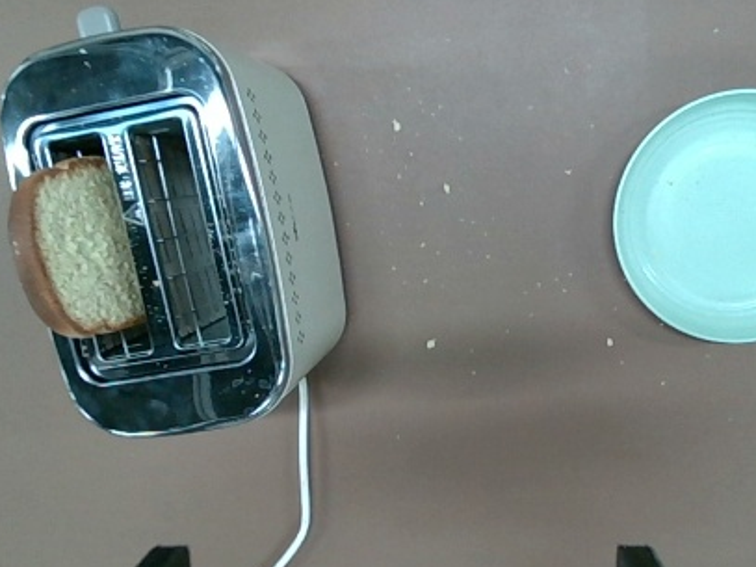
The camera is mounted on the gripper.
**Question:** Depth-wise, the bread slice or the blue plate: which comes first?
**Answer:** bread slice

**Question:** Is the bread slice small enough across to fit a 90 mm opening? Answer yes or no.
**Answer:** Yes.

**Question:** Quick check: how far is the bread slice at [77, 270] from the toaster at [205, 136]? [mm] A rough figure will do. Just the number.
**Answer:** 108

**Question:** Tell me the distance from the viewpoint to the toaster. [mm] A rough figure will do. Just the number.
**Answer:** 424

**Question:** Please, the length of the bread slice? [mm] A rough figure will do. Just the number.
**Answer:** 100

